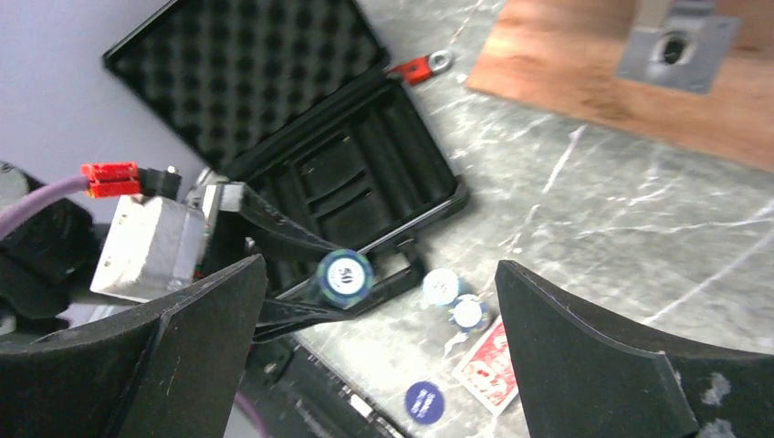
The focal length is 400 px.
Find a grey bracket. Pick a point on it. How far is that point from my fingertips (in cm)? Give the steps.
Where the fingertips would meet: pixel (378, 267), depth ~ 14.9 cm
Grey bracket: pixel (681, 36), depth ~ 41.2 cm
Ahead = object depth - fingertip depth = 41.2 - 14.9 = 26.3 cm
Right of the fingertips ~ 30.8 cm
Down from the fingertips ~ -20.8 cm
Distance = sqrt(ahead**2 + right**2 + down**2) = sqrt(26.3**2 + 30.8**2 + (-20.8)**2) = 45.5 cm
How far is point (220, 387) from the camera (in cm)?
11.2
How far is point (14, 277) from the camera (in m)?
0.21
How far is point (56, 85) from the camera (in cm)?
51.8
